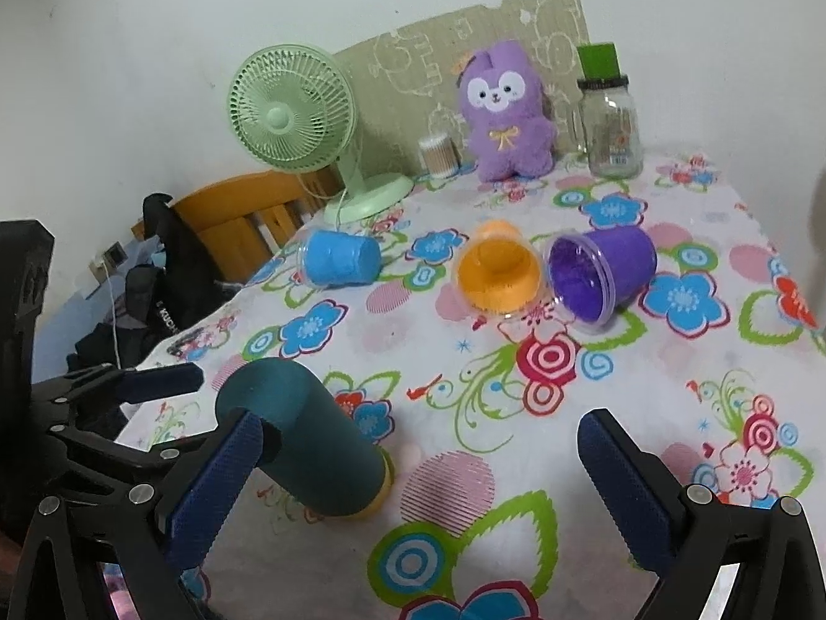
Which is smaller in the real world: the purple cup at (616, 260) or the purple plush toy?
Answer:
purple cup
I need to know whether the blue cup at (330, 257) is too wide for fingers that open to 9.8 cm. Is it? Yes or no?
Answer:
no
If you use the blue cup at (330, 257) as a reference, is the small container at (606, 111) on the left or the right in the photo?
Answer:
right
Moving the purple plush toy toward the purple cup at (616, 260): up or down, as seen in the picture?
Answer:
down
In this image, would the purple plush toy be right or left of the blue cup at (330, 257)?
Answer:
right
